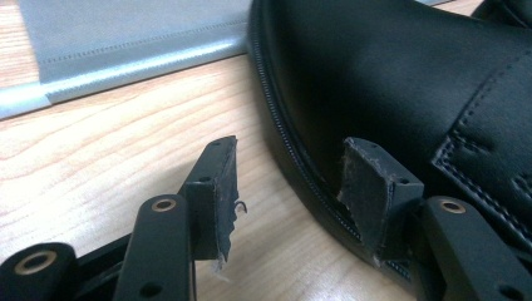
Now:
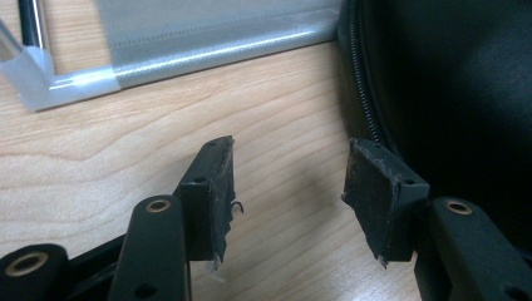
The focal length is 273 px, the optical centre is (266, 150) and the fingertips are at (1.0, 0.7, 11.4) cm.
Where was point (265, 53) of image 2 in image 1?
[194, 64]
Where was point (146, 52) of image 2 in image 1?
[76, 67]
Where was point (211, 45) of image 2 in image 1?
[141, 59]
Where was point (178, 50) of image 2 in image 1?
[109, 65]
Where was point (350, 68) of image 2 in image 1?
[260, 82]
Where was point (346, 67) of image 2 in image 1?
[258, 78]
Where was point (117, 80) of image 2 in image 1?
[46, 97]
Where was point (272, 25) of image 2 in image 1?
[202, 38]
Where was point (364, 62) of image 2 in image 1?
[270, 77]
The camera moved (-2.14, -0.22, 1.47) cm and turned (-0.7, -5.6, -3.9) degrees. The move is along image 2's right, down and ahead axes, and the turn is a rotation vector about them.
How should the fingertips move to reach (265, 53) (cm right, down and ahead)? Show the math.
Same point in image 1: (194, 64)
Lens distortion: small
With the camera's turn undone = (194, 64) rotated by (0.7, 5.6, 3.9) degrees = (228, 58)
Shift in x = 228 − 265 = -37 px
Pixels from centre = 228 − 266 = -38 px
Depth = (focal length × move right − pixels from centre × move ahead) / shift = (273 × (-2.14) − (-38) × 1.47) / (-37) = (-584.22 − (-55.86)) / (-37) = -528.36 / (-37) = 14.3 cm
Right of the camera = (x − centre x) × depth / focal length = (265 − 266) × 14.3 / 273 = -0.1 cm
Down from the camera = (y − centre y) × depth / focal length = (53 − 150) × 14.3 / 273 = -5.1 cm
From the fingertips = (right, down, depth) − fingertips = (-0.1, -5.1, 14.3) − (1.0, 0.7, 11.4) = (-1.1, -5.8, 2.9) cm
Between the fingers? no
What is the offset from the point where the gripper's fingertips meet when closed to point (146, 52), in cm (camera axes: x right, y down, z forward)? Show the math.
Same point in image 1: (76, 67)
Lens distortion: small
With the camera's turn undone = (76, 67) rotated by (0.7, 5.6, 3.9) degrees = (118, 57)
Shift in x = 118 − 146 = -28 px
Pixels from centre = 118 − 266 = -148 px
Depth = (focal length × move right − pixels from centre × move ahead) / shift = (273 × (-2.14) − (-148) × 1.47) / (-28) = (-584.22 − (-217.56)) / (-28) = -366.66 / (-28) = 13.1 cm
Right of the camera = (x − centre x) × depth / focal length = (146 − 266) × 13.1 / 273 = -5.8 cm
Down from the camera = (y − centre y) × depth / focal length = (52 − 150) × 13.1 / 273 = -4.7 cm
From the fingertips = (right, down, depth) − fingertips = (-5.8, -4.7, 13.1) − (1.0, 0.7, 11.4) = (-6.8, -5.4, 1.7) cm
Between the fingers? no
